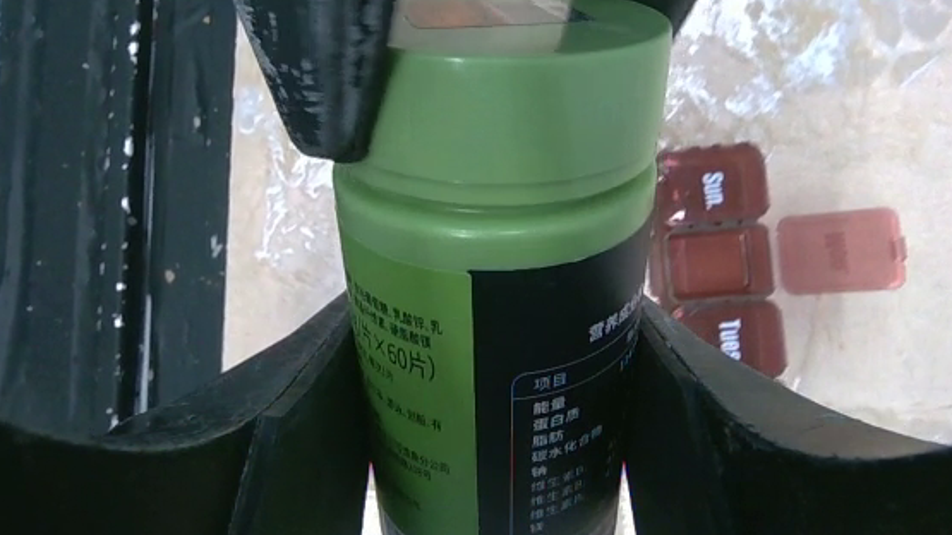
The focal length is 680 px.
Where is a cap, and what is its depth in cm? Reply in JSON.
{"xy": [524, 95], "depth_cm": 7.6}
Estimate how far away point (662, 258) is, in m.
0.252
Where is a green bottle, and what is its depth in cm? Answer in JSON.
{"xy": [494, 211], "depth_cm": 8.3}
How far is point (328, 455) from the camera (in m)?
0.100
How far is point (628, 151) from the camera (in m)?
0.087
